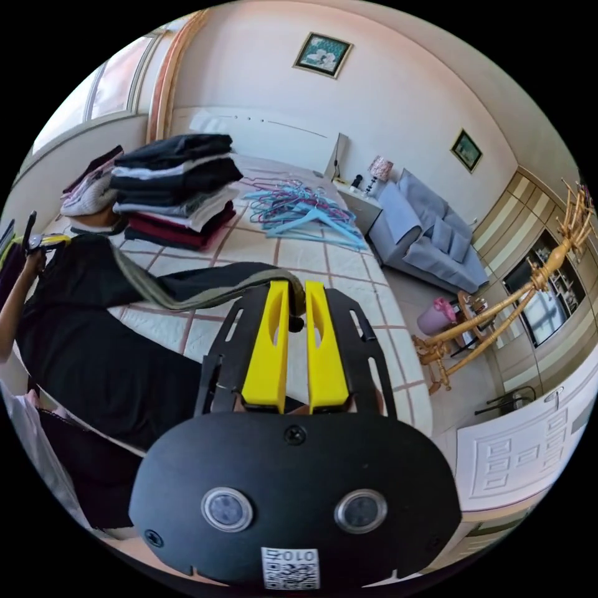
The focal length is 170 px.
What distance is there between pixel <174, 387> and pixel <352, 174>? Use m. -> about 2.37 metres
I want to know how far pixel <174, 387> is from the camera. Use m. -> about 0.25 metres
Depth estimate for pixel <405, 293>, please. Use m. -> about 1.67 metres
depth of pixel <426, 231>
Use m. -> about 1.78 metres
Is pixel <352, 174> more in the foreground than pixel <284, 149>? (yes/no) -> no
